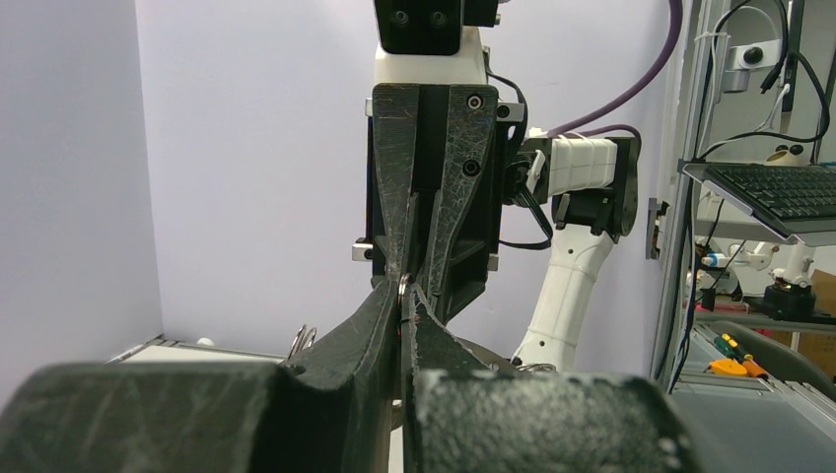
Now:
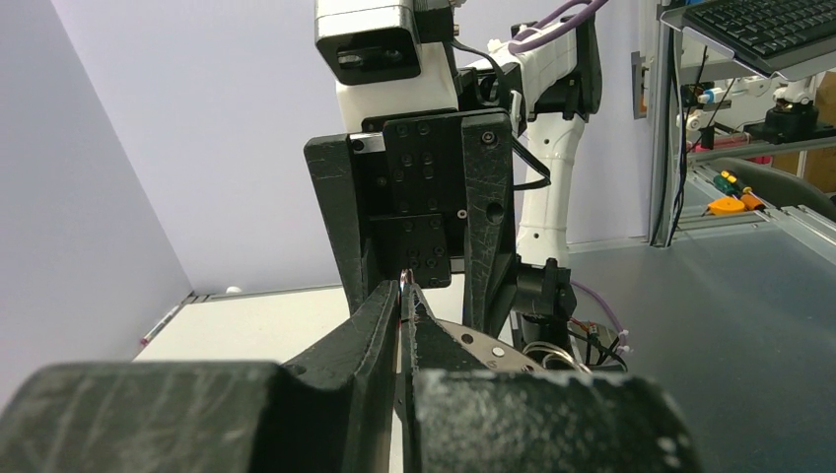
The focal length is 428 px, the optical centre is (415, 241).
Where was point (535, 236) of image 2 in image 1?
[541, 343]
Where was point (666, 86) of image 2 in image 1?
[682, 233]
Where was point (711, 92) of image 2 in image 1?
[714, 256]
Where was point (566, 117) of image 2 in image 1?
[594, 232]
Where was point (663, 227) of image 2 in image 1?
[666, 373]
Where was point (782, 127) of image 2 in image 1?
[781, 305]
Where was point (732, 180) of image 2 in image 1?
[733, 345]
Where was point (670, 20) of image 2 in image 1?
[692, 172]
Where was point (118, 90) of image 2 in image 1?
[165, 123]
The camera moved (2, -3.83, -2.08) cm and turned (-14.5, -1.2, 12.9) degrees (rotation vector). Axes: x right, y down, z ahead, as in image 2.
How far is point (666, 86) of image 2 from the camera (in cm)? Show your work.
Same point in image 1: (682, 233)
Lens distortion: small
With the camera's turn undone = (682, 233) rotated by (14.5, 1.2, -12.9) degrees = (688, 56)
Disparity in y = 56 − 86 = -30 px
Pixels from centre = 56 − 241 = -185 px
Depth = (focal length × move down − pixels from centre × move ahead) ÷ disparity = (428 × (-3.83) − (-185) × (-2.08)) ÷ (-30) = (-1639.24 − 384.8) ÷ (-30) = -2024.04 ÷ (-30) = 67.5 cm
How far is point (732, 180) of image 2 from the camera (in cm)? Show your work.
Same point in image 1: (733, 345)
Lens distortion: small
With the camera's turn undone = (733, 345) rotated by (14.5, 1.2, -12.9) degrees = (748, 162)
Disparity in y = 162 − 180 = -18 px
Pixels from centre = 162 − 241 = -79 px
Depth = (focal length × move down − pixels from centre × move ahead) ÷ disparity = (428 × (-3.83) − (-79) × (-2.08)) ÷ (-18) = (-1639.24 − 164.32) ÷ (-18) = -1803.56 ÷ (-18) = 100.2 cm
